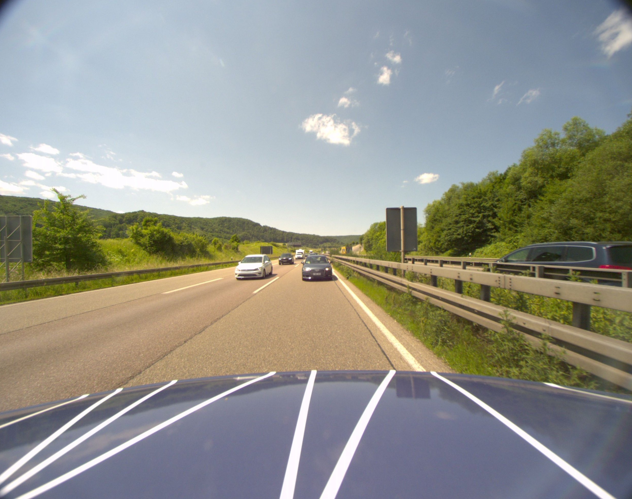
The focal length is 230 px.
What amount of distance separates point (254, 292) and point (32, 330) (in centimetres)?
622

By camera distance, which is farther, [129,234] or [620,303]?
[129,234]

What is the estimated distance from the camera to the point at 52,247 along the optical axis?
48.5 feet

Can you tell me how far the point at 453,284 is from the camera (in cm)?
418

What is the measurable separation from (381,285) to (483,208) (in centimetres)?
3569

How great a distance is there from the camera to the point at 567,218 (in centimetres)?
2111

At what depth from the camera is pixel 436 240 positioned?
46.8 m

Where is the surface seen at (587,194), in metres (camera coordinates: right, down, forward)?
(22.37, -4.50, 19.39)

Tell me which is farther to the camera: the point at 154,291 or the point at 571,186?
the point at 571,186

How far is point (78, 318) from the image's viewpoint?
21.4 ft

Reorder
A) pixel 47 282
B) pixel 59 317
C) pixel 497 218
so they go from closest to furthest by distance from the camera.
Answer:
pixel 59 317 → pixel 47 282 → pixel 497 218

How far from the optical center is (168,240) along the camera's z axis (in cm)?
2740

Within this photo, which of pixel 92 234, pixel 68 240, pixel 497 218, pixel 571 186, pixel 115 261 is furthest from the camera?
pixel 497 218

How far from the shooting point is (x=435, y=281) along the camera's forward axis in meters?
4.80

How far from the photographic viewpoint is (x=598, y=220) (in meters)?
18.3

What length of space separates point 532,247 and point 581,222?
528 centimetres

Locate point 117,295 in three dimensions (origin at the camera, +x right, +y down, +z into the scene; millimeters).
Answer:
(-9111, 2114, 10606)

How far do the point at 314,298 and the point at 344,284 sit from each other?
3.74 m

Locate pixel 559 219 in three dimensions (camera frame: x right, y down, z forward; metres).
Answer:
(21.63, -2.62, 20.90)

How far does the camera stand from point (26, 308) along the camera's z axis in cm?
826

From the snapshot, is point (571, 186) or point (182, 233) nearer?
point (571, 186)

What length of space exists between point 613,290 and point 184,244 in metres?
34.1

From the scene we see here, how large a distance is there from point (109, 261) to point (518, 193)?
4698 cm
